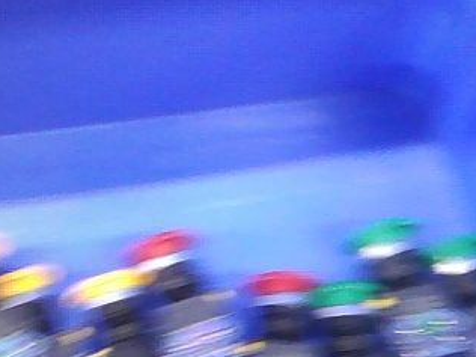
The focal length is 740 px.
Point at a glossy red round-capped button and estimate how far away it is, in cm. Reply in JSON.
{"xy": [279, 280], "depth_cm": 38.1}
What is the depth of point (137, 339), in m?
0.367
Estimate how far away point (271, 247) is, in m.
0.419
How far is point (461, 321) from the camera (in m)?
0.375
